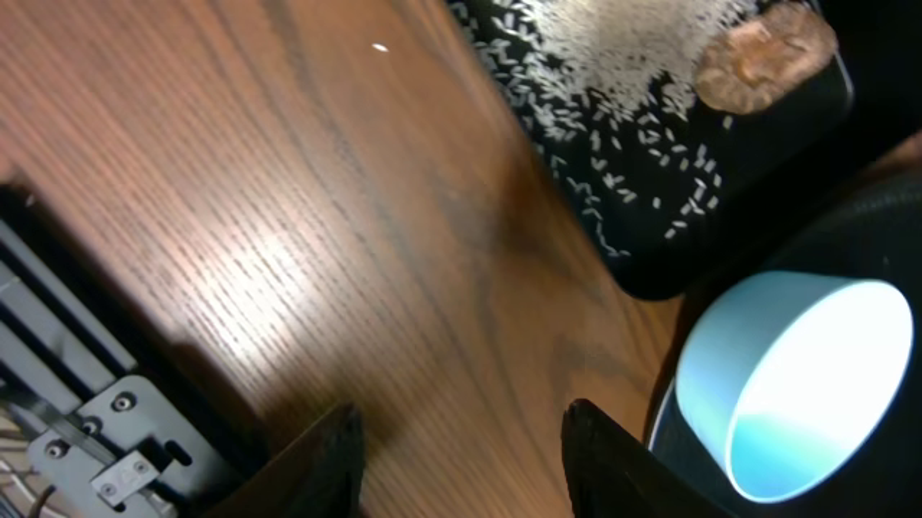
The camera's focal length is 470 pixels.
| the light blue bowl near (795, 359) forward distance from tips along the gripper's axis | 14 cm. |
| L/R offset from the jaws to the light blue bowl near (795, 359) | Right by 19 cm. |
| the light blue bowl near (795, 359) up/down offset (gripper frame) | Down by 10 cm. |
